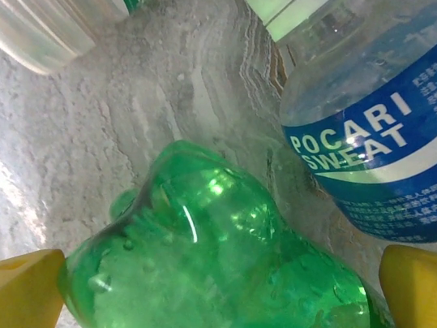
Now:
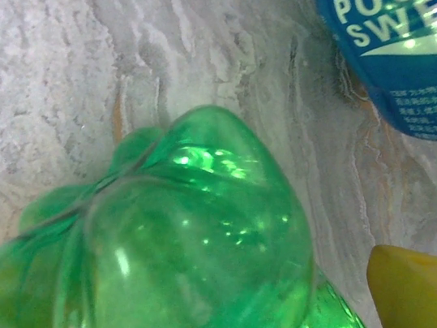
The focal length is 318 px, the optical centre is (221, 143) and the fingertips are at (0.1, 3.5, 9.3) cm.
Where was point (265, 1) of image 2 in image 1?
[244, 125]
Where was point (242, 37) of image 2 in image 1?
[228, 153]
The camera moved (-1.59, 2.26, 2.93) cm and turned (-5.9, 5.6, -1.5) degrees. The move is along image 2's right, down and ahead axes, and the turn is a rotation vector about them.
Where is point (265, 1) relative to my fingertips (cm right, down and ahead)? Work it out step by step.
Match in image 1: (244, 125)
Lens distortion: small
Corrected for the turn = (244, 125) rotated by (5.9, -5.6, 1.5) degrees = (214, 92)
Disparity in y = 92 - 1 = 91 px
Pixels from centre = 92 - 143 = -51 px
Depth = (focal length * move down - pixels from centre * move ahead) / disparity = (318 * 2.26 - (-51) * 2.93) / 91 = (718.68 - (-149.43)) / 91 = 868.11 / 91 = 9.5 cm
Right of the camera = (x - centre x) * depth / focal length = (265 - 221) * 9.5 / 318 = 1.3 cm
Down from the camera = (y - centre y) * depth / focal length = (1 - 143) * 9.5 / 318 = -4.2 cm
From the fingertips = (right, down, depth) - fingertips = (1.3, -4.2, 9.5) - (0.1, 3.5, 9.3) = (1.2, -7.7, 0.2) cm
Between the fingers? no
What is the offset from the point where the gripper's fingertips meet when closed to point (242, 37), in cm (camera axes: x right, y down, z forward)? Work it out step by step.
Match in image 1: (228, 153)
Lens distortion: small
Corrected for the turn = (228, 153) rotated by (5.9, -5.6, 1.5) degrees = (197, 120)
Disparity in y = 120 - 37 = 83 px
Pixels from centre = 120 - 143 = -23 px
Depth = (focal length * move down - pixels from centre * move ahead) / disparity = (318 * 2.26 - (-23) * 2.93) / 83 = (718.68 - (-67.39)) / 83 = 786.07 / 83 = 9.5 cm
Right of the camera = (x - centre x) * depth / focal length = (242 - 221) * 9.5 / 318 = 0.6 cm
Down from the camera = (y - centre y) * depth / focal length = (37 - 143) * 9.5 / 318 = -3.2 cm
From the fingertips = (right, down, depth) - fingertips = (0.6, -3.2, 9.5) - (0.1, 3.5, 9.3) = (0.5, -6.7, 0.2) cm
Between the fingers? no
